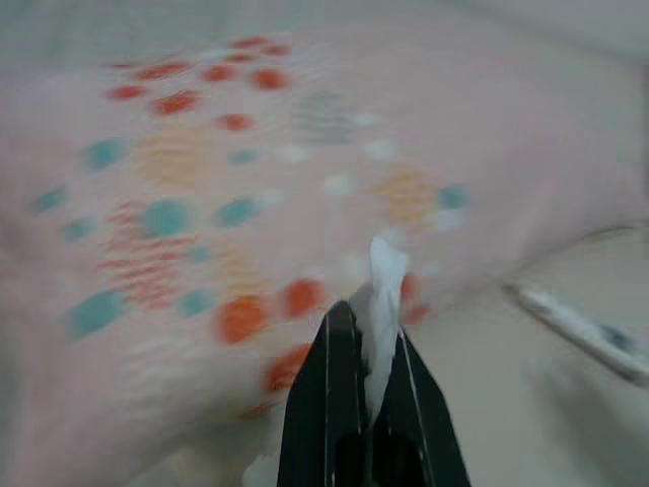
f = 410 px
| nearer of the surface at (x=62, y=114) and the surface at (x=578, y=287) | The surface at (x=62, y=114). |
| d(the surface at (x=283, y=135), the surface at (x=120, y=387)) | 8 inches. |
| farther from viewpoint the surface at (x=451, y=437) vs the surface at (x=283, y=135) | The surface at (x=283, y=135). |
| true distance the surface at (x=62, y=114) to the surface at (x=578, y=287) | 19 inches. |
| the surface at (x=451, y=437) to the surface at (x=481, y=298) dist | 14 inches. |
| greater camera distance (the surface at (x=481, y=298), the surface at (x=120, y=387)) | The surface at (x=481, y=298). |
